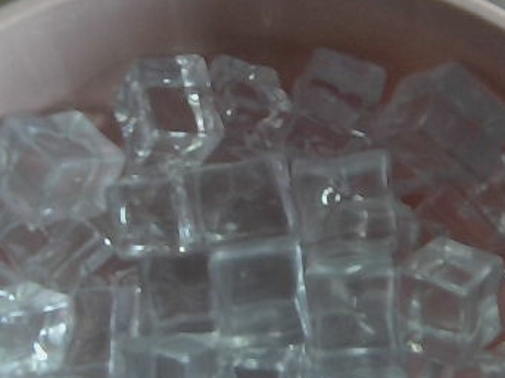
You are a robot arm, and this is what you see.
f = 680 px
To slide the ice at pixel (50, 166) away from the centre of the photo, which side of it should I push, left or right?
=> Right.
Was the camera aimed too far left to have the ice centred?
=> No.
